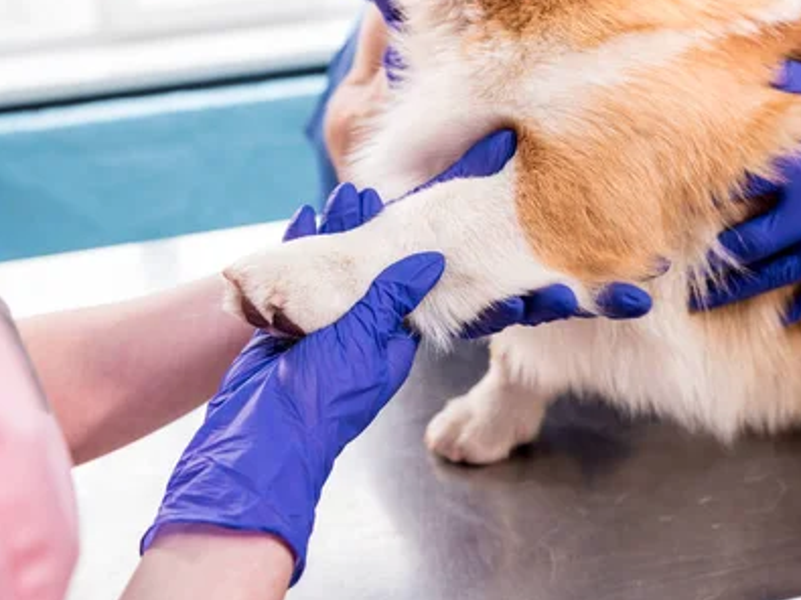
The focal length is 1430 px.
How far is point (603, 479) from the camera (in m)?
0.84
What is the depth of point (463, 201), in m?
0.72
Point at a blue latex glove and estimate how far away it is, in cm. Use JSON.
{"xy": [299, 402], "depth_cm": 68.7}
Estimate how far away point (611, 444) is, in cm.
87.9
